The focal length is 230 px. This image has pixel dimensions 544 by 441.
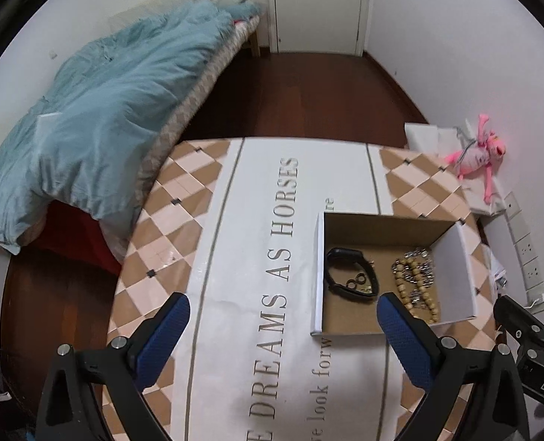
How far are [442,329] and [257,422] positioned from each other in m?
0.253

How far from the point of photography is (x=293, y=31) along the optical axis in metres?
1.628

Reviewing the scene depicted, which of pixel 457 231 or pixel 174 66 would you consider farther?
pixel 174 66

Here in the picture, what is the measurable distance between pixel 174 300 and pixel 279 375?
180mm

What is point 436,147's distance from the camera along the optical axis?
72.2cm

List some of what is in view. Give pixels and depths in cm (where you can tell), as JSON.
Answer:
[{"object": "blue quilt", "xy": [104, 97], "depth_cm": 30.3}, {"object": "black band", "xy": [349, 274]}, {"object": "wooden bead bracelet", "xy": [415, 290]}, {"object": "silver chain", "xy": [420, 268]}, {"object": "open cardboard box", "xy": [463, 268], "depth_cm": 18.7}]

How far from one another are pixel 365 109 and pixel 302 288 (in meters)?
1.343

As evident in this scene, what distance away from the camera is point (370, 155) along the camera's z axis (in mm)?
366

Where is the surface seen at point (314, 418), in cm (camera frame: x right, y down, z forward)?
(4.4, 21.6, 17.7)

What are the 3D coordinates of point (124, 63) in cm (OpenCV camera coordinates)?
(-58.0, -61.6, 58.9)

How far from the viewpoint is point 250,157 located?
14.85 inches

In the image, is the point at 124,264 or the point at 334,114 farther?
the point at 334,114

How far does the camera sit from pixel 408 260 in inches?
9.75

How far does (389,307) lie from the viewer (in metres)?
0.092

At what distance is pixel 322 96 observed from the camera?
1299mm

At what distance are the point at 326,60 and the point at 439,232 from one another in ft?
6.871

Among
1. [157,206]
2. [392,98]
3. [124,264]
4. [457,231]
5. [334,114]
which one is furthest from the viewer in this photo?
[392,98]

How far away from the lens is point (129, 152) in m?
0.328
